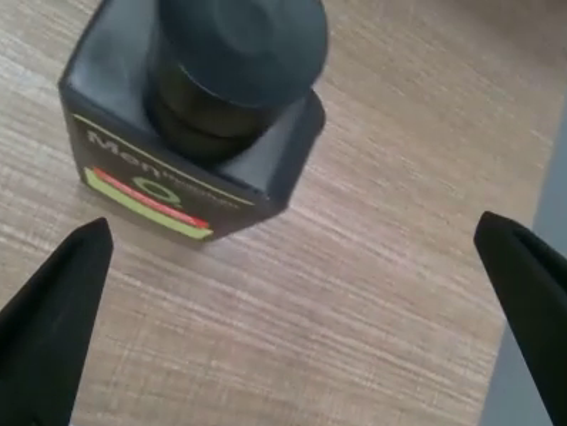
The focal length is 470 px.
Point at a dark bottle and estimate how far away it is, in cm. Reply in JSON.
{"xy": [194, 107], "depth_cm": 9.0}
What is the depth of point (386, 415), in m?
0.24
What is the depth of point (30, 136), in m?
0.20
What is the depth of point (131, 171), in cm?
14.0
